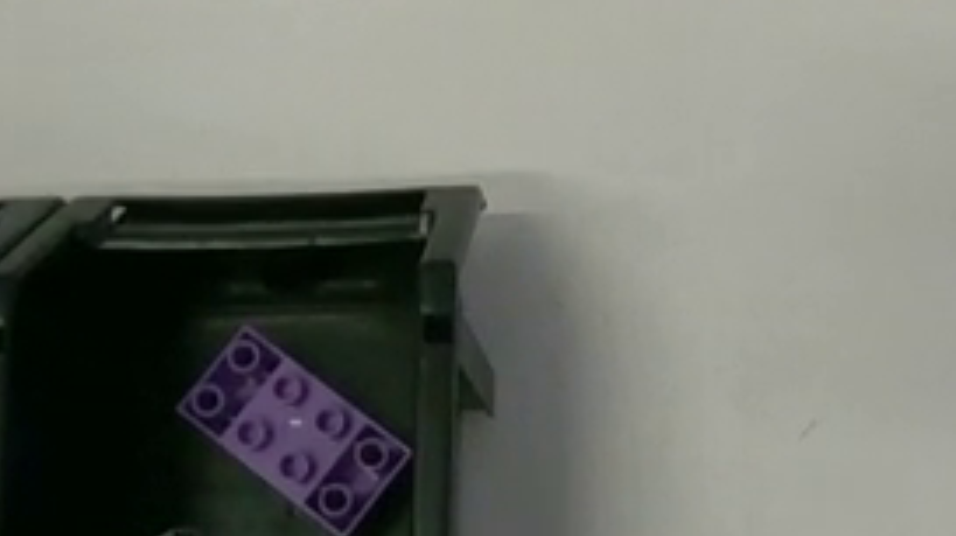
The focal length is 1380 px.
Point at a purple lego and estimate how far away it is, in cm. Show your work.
Position in the image: (260, 404)
Edges: (211, 364), (377, 497)
Apparent size = sqrt((377 - 211)**2 + (497 - 364)**2) = 213 px
Actual size ~ 6.3 cm
Depth = focal length * actual size / apparent size = 1380 * 6.3 / 213 = 40.8 cm
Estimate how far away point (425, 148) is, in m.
0.43
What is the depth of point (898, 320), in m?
0.42
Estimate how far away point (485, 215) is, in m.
0.42
